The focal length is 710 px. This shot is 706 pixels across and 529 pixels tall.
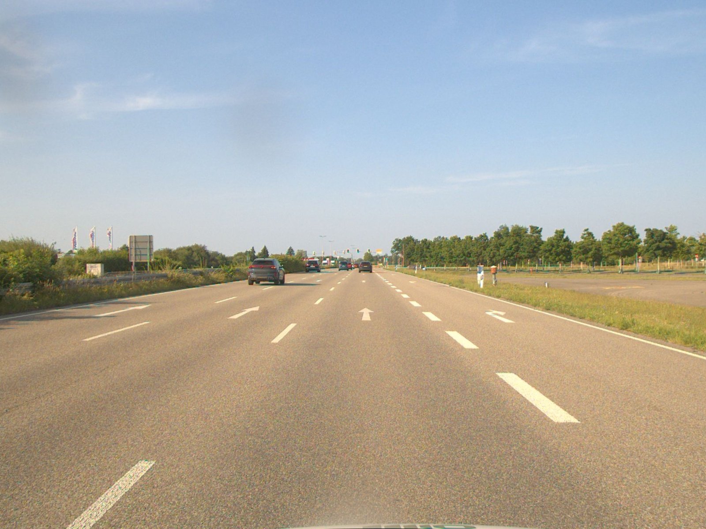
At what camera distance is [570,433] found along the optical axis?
20.9ft

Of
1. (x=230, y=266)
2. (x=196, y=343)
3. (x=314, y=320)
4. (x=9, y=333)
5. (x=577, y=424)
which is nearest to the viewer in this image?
(x=577, y=424)

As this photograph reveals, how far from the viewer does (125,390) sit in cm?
831

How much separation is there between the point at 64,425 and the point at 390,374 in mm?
4393

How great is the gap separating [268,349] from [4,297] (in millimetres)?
10405

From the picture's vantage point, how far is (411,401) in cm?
785

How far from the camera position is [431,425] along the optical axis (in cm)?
670

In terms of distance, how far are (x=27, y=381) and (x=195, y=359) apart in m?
2.59

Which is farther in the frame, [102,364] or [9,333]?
[9,333]

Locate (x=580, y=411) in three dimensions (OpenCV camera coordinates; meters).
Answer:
(2.36, 1.46, 7.31)

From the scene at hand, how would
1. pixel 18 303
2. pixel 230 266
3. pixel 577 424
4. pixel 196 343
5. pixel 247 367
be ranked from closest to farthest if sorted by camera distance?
pixel 577 424
pixel 247 367
pixel 196 343
pixel 18 303
pixel 230 266

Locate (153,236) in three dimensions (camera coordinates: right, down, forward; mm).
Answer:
(-20407, -2754, 73745)

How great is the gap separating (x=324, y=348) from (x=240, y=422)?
18.9ft

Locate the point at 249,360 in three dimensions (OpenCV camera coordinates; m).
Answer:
(-1.58, 1.40, 10.92)

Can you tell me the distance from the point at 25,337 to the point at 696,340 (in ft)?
41.9

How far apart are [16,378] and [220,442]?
447 cm

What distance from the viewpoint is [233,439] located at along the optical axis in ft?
20.2

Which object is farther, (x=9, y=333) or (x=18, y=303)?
(x=18, y=303)

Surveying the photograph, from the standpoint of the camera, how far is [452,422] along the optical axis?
267 inches

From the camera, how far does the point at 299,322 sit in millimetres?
17501

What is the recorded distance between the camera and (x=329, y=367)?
10392mm

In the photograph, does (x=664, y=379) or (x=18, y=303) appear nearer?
(x=664, y=379)

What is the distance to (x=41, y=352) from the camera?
11.8 m
